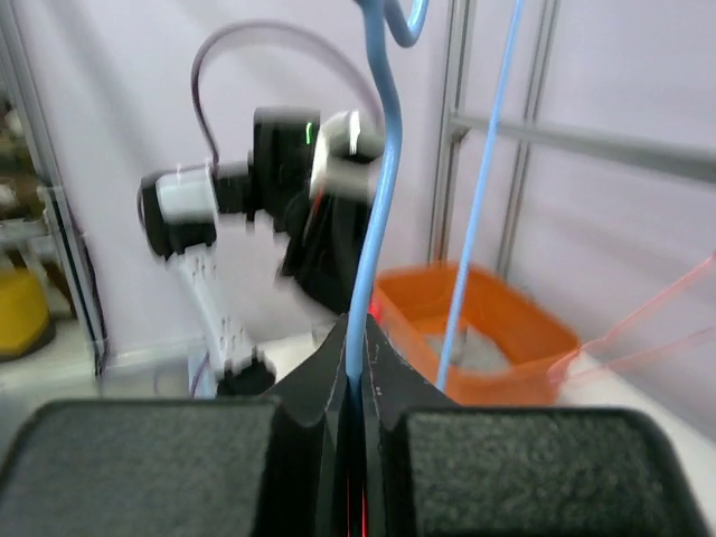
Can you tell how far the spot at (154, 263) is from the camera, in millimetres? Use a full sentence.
From where the picture was taken, the spot at (154, 263) is about 877 mm away.
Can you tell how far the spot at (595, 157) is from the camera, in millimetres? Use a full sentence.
From where the picture was taken, the spot at (595, 157) is about 569 mm away.
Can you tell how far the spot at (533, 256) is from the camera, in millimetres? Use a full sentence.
From where the picture was taken, the spot at (533, 256) is about 1142 mm away.
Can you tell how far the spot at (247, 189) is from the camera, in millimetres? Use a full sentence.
From where the picture was taken, the spot at (247, 189) is about 465 mm away.
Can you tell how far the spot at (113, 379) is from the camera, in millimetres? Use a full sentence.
From where the picture was taken, the spot at (113, 379) is about 859 mm away.
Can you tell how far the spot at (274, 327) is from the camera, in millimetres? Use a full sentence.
From where the picture was taken, the spot at (274, 327) is about 1036 mm away.
